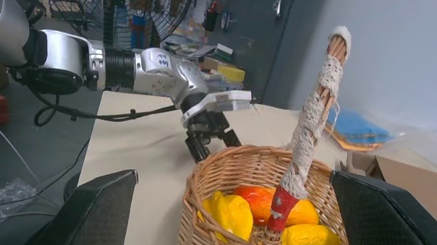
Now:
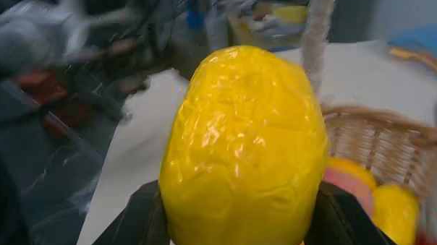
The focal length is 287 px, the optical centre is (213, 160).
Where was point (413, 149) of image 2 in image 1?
[329, 186]
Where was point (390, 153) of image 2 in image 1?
[314, 187]
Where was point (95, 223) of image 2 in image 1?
hidden
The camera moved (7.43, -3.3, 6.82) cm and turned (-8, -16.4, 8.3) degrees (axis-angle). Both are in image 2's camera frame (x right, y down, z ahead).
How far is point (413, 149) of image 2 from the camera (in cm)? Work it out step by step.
Match in image 1: (329, 186)
Lens distortion: small
Without the rotation = (329, 186) rotated by (8, 16.4, -8.3) degrees = (441, 120)
Shift in y = 120 - 149 = -29 px
Pixels from centre = 120 - 160 = -40 px
Depth = (focal length * move down - pixels from centre * move ahead) / shift = (287 * (-3.3) - (-40) * 6.82) / (-29) = (-947.1 - (-272.8)) / (-29) = -674.3 / (-29) = 23.3 cm
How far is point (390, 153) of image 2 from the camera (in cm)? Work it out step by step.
Match in image 1: (314, 187)
Lens distortion: small
Without the rotation = (314, 187) rotated by (8, 16.4, -8.3) degrees = (420, 124)
Shift in x = 420 - 390 = 30 px
Pixels from centre = 420 - 213 = 207 px
Depth = (focal length * move right - pixels from centre * move ahead) / shift = (287 * 7.43 - 207 * 6.82) / 30 = (2132.41 - 1411.74) / 30 = 720.67 / 30 = 24.0 cm
